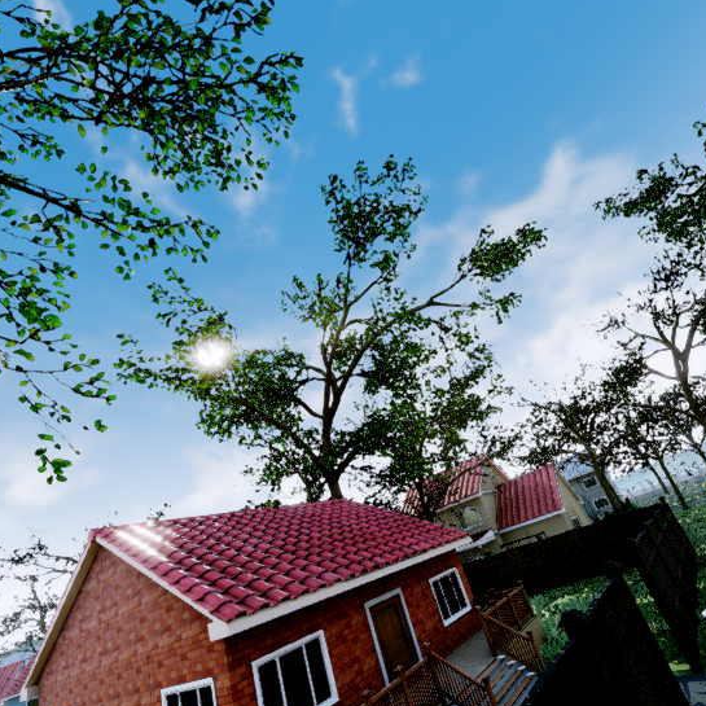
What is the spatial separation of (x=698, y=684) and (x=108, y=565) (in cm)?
1390

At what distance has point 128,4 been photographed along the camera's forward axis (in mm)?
9615

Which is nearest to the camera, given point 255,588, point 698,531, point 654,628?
point 255,588

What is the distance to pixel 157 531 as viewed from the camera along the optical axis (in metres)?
11.9

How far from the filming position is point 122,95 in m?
12.2

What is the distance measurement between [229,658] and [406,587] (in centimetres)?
614

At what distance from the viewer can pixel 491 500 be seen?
3312 cm

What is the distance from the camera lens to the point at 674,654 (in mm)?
8898

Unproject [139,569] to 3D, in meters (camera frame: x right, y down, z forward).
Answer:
(-5.00, 5.12, 9.72)

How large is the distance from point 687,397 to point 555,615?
13722 mm

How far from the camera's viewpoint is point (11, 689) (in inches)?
1541

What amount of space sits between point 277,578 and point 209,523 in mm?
4714

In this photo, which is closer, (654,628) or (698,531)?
(654,628)

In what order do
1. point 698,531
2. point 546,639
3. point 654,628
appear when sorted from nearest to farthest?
point 654,628 < point 546,639 < point 698,531

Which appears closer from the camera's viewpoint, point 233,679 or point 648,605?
point 233,679

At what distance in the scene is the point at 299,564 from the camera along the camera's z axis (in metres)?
10.4

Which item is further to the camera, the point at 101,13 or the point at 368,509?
the point at 368,509

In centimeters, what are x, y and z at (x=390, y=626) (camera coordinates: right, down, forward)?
(106, 757, 1106)

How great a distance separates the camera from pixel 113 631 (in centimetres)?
1054

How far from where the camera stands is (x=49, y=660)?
41.5 ft

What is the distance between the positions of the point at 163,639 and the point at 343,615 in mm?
4099

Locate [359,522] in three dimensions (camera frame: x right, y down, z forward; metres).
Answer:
(0.28, 6.31, 15.01)

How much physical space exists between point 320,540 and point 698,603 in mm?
11299
